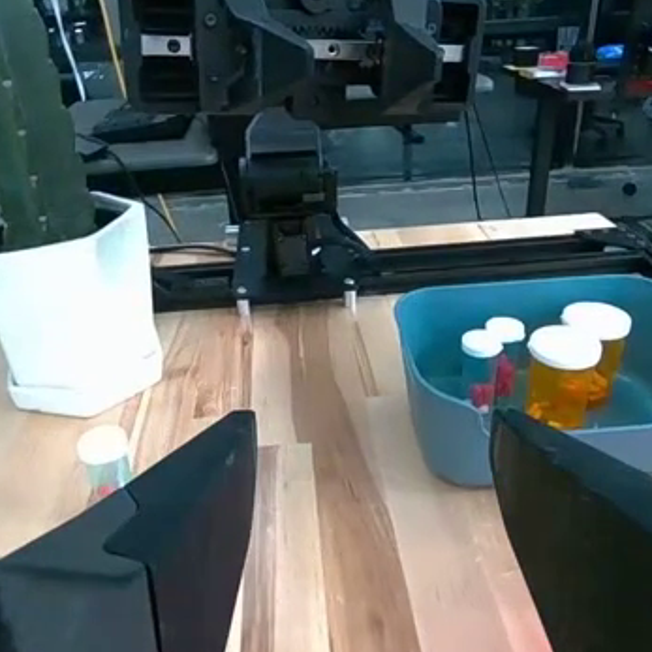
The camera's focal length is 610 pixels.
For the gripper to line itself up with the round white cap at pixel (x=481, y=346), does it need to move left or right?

right

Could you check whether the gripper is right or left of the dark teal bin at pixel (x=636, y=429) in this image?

left

